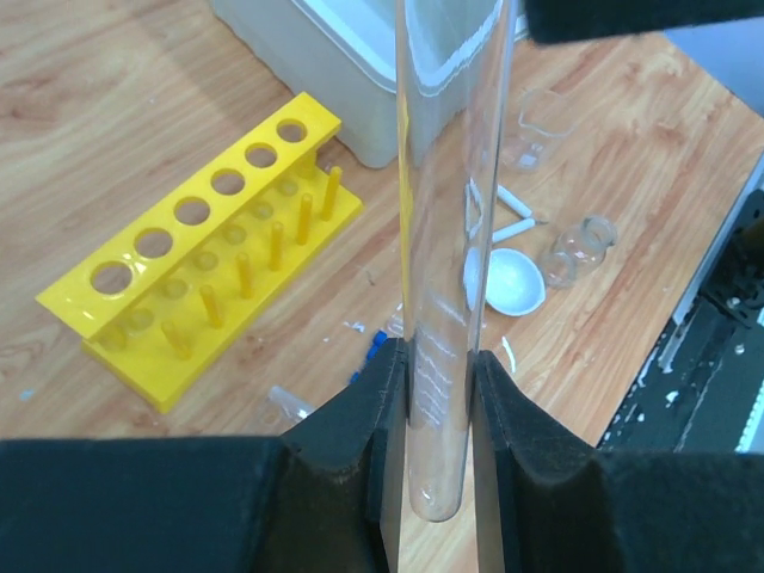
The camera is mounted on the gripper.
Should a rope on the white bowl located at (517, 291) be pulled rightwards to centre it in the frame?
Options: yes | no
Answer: no
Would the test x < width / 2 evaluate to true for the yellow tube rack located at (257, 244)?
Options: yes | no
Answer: yes
